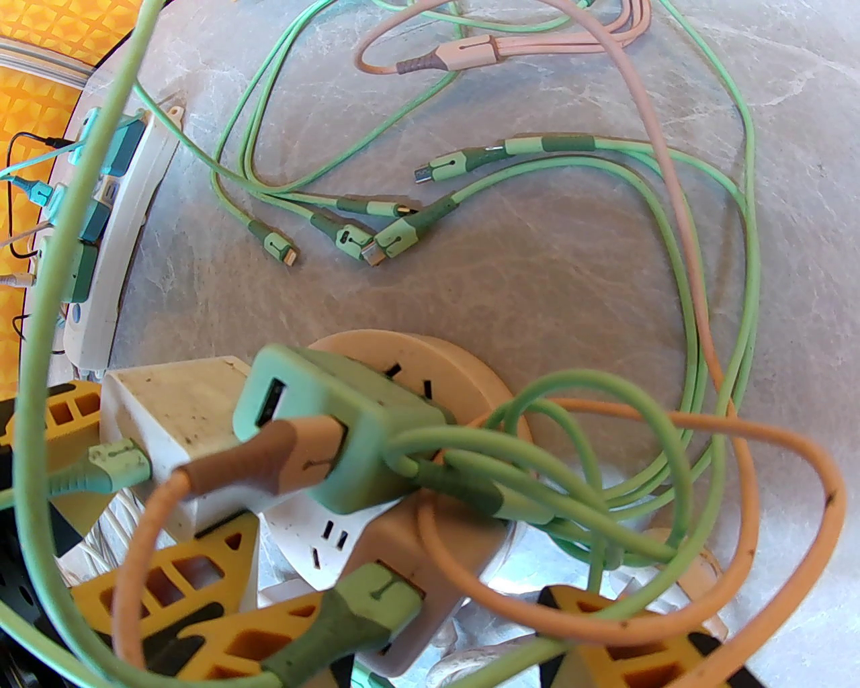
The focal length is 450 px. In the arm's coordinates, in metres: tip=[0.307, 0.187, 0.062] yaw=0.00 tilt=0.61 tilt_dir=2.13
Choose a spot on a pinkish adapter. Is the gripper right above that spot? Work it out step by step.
Pinkish adapter: pixel (390, 541)
Where the gripper would land: (441, 591)
Gap right in the image ≈ -0.007 m
Gap up in the image ≈ 0.014 m
Image right, in the arm's axes = (cos(yaw), sin(yaw)) = (cos(0.00), sin(0.00)) = (1.000, 0.000)
Image up, in the arm's axes = (-sin(yaw), cos(yaw)) = (0.000, 1.000)
Move = gap right * image right + gap up * image up = -0.007 * (1.000, 0.000) + 0.014 * (0.000, 1.000) = (-0.007, 0.014) m
New position = tip + move = (0.307, 0.187) + (-0.007, 0.014) = (0.300, 0.201) m
Distance to move = sqrt((-0.007)^2 + 0.014^2) = 0.016 m
Lined up (within 0.02 m)? 0.016 < 0.02, so yes
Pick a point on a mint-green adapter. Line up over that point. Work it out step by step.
Mint-green adapter: pixel (372, 448)
Where the gripper would land: (441, 591)
Gap right in the image ≈ -0.010 m
Gap up in the image ≈ 0.033 m
Image right, in the arm's axes = (cos(yaw), sin(yaw)) = (cos(0.00), sin(0.00)) = (1.000, 0.000)
Image up, in the arm's axes = (-sin(yaw), cos(yaw)) = (0.000, 1.000)
Move = gap right * image right + gap up * image up = -0.010 * (1.000, 0.000) + 0.033 * (0.000, 1.000) = (-0.010, 0.033) m
New position = tip + move = (0.307, 0.187) + (-0.010, 0.033) = (0.297, 0.220) m
Distance to move = sqrt((-0.010)^2 + 0.033^2) = 0.034 m
Lined up before moving (within 0.02 m)? 0.034 >= 0.02, so no
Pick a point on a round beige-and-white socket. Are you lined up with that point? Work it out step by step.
Round beige-and-white socket: pixel (437, 362)
Where the gripper would land: (441, 591)
Gap right in the image ≈ -0.015 m
Gap up in the image ≈ 0.052 m
Image right, in the arm's axes = (cos(yaw), sin(yaw)) = (cos(0.00), sin(0.00)) = (1.000, 0.000)
Image up, in the arm's axes = (-sin(yaw), cos(yaw)) = (0.000, 1.000)
Move = gap right * image right + gap up * image up = -0.015 * (1.000, 0.000) + 0.052 * (0.000, 1.000) = (-0.015, 0.052) m
New position = tip + move = (0.307, 0.187) + (-0.015, 0.052) = (0.292, 0.239) m
Distance to move = sqrt((-0.015)^2 + 0.052^2) = 0.054 m
Lined up (within 0.02 m)? 0.054 >= 0.02, so no
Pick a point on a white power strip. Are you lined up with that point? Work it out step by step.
White power strip: pixel (121, 222)
Where the gripper would land: (441, 591)
Gap right in the image ≈ -0.242 m
Gap up in the image ≈ 0.152 m
Image right, in the arm's axes = (cos(yaw), sin(yaw)) = (cos(0.00), sin(0.00)) = (1.000, 0.000)
Image up, in the arm's axes = (-sin(yaw), cos(yaw)) = (0.000, 1.000)
Move = gap right * image right + gap up * image up = -0.242 * (1.000, 0.000) + 0.152 * (0.000, 1.000) = (-0.242, 0.152) m
New position = tip + move = (0.307, 0.187) + (-0.242, 0.152) = (0.065, 0.339) m
Distance to move = sqrt((-0.242)^2 + 0.152^2) = 0.286 m
Lined up (within 0.02 m)? 0.286 >= 0.02, so no
